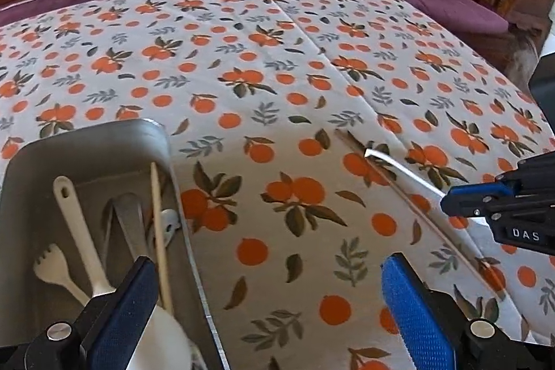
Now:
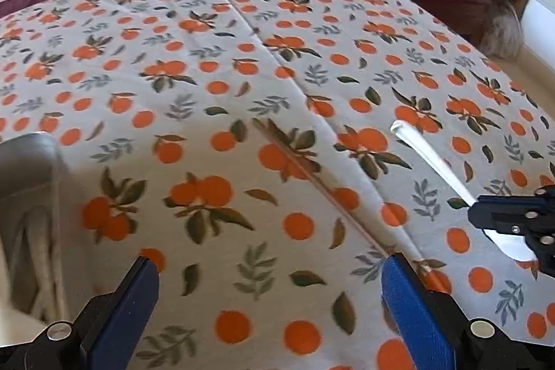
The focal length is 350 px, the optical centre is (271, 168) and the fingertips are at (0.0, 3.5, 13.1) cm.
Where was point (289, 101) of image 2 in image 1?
[363, 116]
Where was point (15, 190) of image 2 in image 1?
[99, 175]
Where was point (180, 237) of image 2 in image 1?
[280, 229]
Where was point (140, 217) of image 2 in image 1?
[239, 210]
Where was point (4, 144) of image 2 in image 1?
[88, 129]
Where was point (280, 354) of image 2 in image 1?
[377, 334]
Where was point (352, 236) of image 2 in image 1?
[427, 235]
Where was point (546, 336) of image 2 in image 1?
out of view
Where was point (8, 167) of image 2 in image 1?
[103, 150]
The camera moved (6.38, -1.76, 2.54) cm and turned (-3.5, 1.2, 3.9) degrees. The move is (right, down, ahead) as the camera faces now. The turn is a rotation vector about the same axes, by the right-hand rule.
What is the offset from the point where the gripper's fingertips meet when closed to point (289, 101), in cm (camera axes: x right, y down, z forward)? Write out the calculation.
In image 1: (363, 116)
Lens distortion: small
With the camera's turn undone = (363, 116) rotated by (3.5, -1.2, -3.9) degrees = (352, 88)
Shift in x = 352 − 289 = 63 px
Pixels from centre = 352 − 271 = 81 px
Depth = (focal length × move right − pixels from centre × move ahead) / shift = (350 × 6.38 − 81 × 2.54) / 63 = (2233 − 205.74) / 63 = 2027.26 / 63 = 32.2 cm
Right of the camera ≈ 1.7 cm
Down from the camera ≈ -6.3 cm
Offset = (right, down, depth) − fingertips = (1.7, -6.3, 32.2) − (0.0, 3.5, 13.1) = (1.7, -9.8, 19.1) cm
If I closed now, would that point be between the fingertips? no
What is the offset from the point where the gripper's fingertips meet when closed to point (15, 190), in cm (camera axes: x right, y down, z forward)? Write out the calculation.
In image 1: (99, 175)
Lens distortion: too large to triangulate
Depth by eye ≈ 22.7 cm
Right of the camera ≈ -20.8 cm
Down from the camera ≈ 1.7 cm
Offset = (right, down, depth) − fingertips = (-20.8, 1.7, 22.7) − (0.0, 3.5, 13.1) = (-20.8, -1.8, 9.6) cm
If I closed now, would that point be between the fingertips? no
